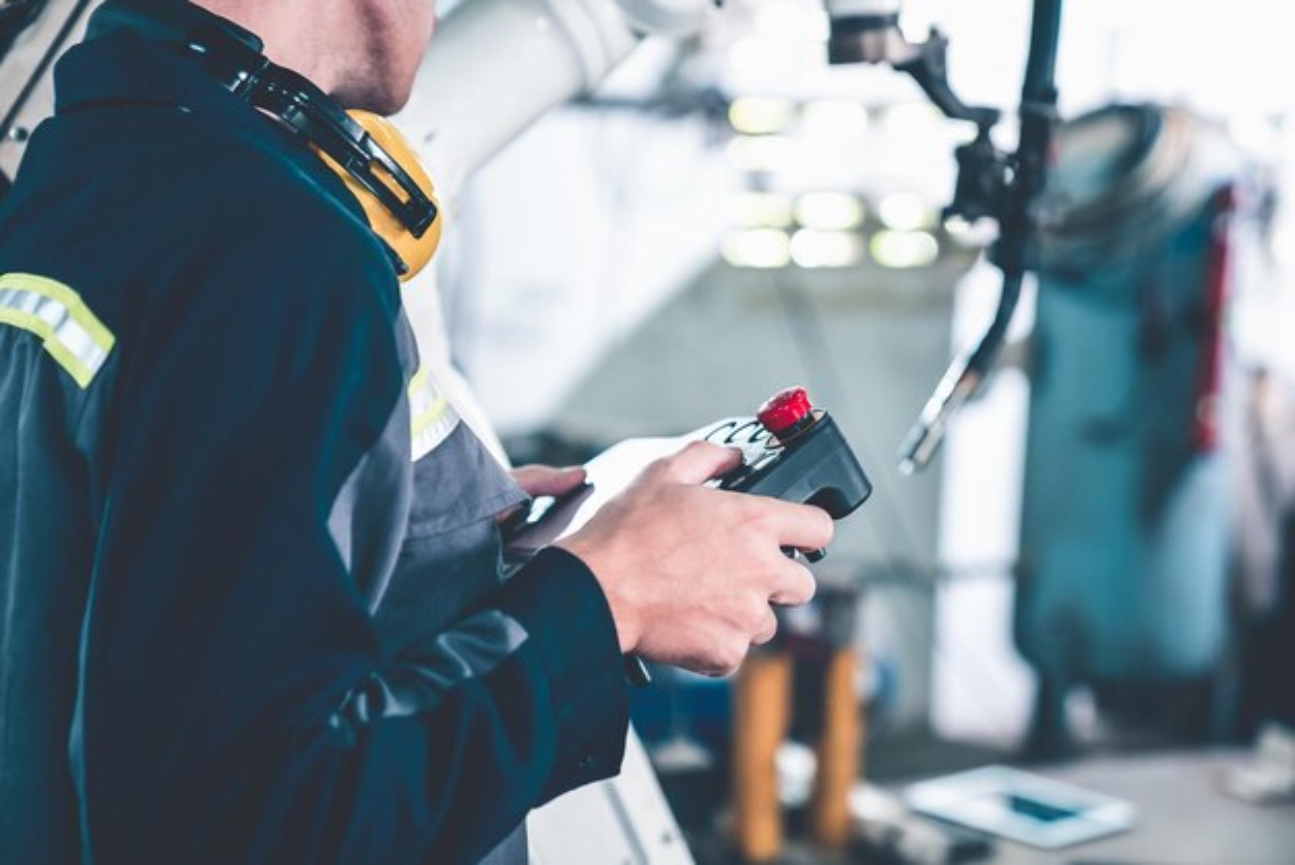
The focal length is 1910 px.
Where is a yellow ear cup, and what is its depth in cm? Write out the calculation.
Location: (383, 214)
Endpoints: (367, 112), (418, 270)
Apparent span = sqrt((418 - 367)**2 + (270 - 112)**2) = 166 px
Actual span ~ 9.5 cm
Depth = focal length * actual span / apparent span = 1910 * 9.5 / 166 = 109.3 cm
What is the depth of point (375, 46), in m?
1.04
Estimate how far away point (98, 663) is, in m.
0.85
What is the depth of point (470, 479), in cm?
105.1
